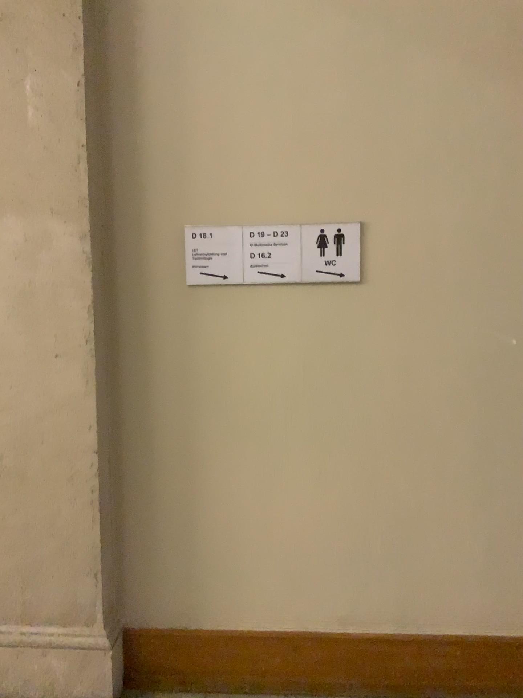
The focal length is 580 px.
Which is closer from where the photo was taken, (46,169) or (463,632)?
(46,169)

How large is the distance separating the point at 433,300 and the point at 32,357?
1440mm

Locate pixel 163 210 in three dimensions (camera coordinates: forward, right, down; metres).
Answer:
(2.11, -0.35, -0.48)

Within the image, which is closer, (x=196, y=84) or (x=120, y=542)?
(x=196, y=84)

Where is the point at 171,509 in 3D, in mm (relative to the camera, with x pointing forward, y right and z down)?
(2205, -338, 642)

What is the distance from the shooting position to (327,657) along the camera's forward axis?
2.18m

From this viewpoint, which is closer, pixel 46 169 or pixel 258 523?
pixel 46 169

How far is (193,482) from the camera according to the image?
2189 mm

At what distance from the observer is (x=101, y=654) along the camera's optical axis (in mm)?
2107

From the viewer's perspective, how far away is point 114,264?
2135 millimetres

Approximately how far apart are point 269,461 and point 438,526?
2.19 ft

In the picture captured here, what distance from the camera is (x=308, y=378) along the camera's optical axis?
83.7 inches

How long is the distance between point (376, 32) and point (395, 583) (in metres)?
1.99

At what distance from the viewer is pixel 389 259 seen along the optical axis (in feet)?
6.79

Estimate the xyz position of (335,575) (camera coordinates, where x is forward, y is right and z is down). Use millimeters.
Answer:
(2180, 282, 881)

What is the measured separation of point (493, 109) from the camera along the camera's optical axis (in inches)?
78.5

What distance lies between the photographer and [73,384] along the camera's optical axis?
6.73 ft

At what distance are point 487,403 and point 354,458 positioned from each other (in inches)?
20.4

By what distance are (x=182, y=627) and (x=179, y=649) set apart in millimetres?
76

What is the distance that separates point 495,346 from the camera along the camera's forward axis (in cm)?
206

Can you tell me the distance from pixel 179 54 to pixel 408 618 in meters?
2.23
